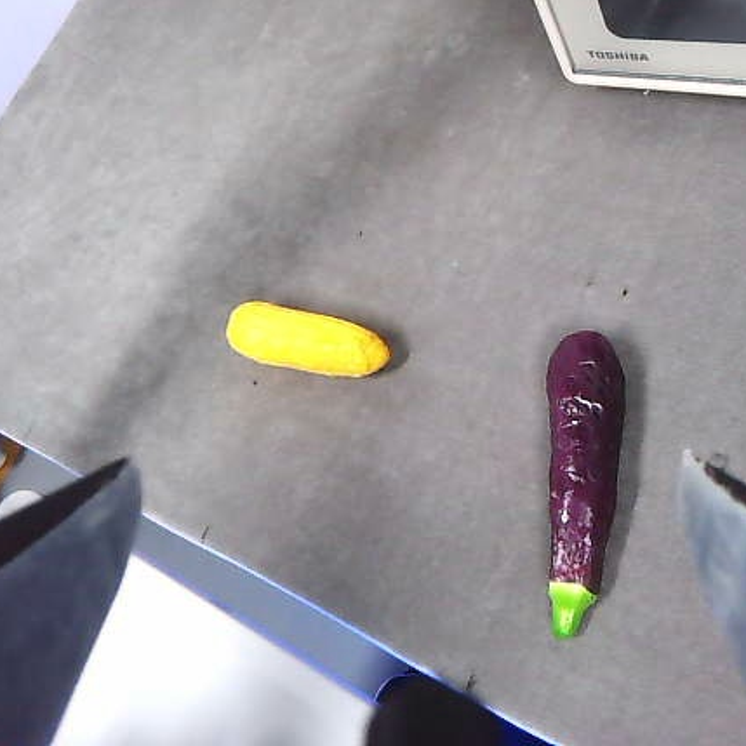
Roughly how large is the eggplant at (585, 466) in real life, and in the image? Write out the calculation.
True size ≈ 15.4 cm
Edge pixels: (585, 331), (585, 611)
Size in the image = 611 - 331 = 280 px
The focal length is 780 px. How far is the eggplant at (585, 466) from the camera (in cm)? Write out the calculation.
Distance from the camera = focal length × true size / size in the image = 780 × 15.4 / 280 = 42.9 cm
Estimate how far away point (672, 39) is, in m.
0.474
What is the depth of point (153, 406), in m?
0.621
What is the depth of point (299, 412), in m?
0.561
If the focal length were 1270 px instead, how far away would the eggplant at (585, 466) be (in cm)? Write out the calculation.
Distance from the camera = focal length × true size / size in the image = 1270 × 15.4 / 280 = 69.8 cm
